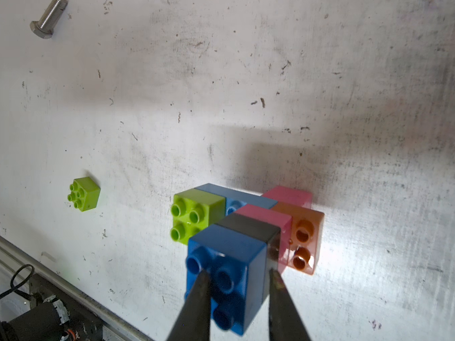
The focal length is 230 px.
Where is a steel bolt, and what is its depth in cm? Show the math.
Position in the image: (49, 18)
Opposite edges: (35, 35), (67, 0)
Apparent span = sqrt((67 - 35)^2 + (35 - 0)^2) = 47 px
Physical span ≈ 7.0 cm
Depth = focal length * physical span / apparent span = 230 * 7.0 / 47 = 34.3 cm
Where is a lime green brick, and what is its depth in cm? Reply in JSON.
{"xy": [196, 204], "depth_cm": 17.0}
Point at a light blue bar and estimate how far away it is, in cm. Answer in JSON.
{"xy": [233, 194], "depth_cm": 18.7}
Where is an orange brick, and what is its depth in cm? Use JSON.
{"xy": [306, 235], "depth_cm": 15.0}
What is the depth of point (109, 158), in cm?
29.9
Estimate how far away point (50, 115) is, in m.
0.355
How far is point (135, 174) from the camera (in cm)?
27.9
